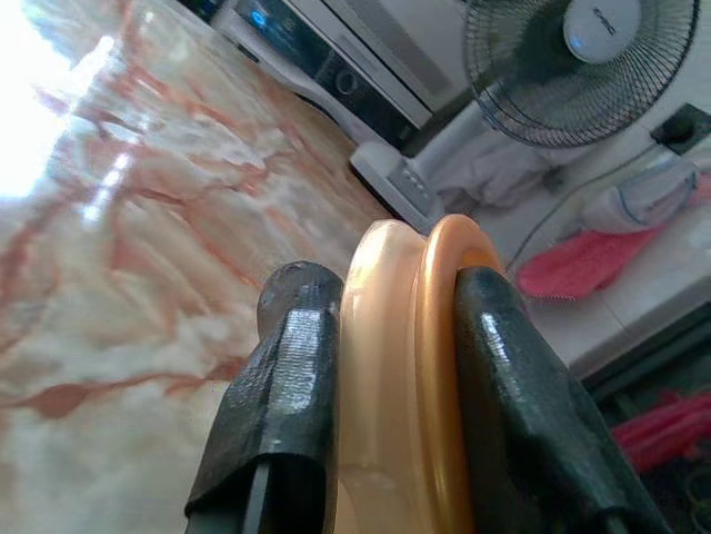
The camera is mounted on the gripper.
Prompt: Roughly how far is the surface at <571, 284> from the surface at <429, 415> in the actual scene?
Response: 87.8 cm

Prompt: Is the surface at <429, 415> or is the surface at <378, 201> the farther one from the camera?
Response: the surface at <378, 201>

Prompt: Need depth of the surface at <571, 284> from the camera.
Response: 85.9 cm

Prompt: checking depth order, the surface at <189, 504> or the surface at <118, 132> nearer the camera?
Response: the surface at <189, 504>

Prompt: Looking at this photo, is the surface at <357, 75> or the surface at <41, 69> farther from where the picture was taken?
Response: the surface at <357, 75>

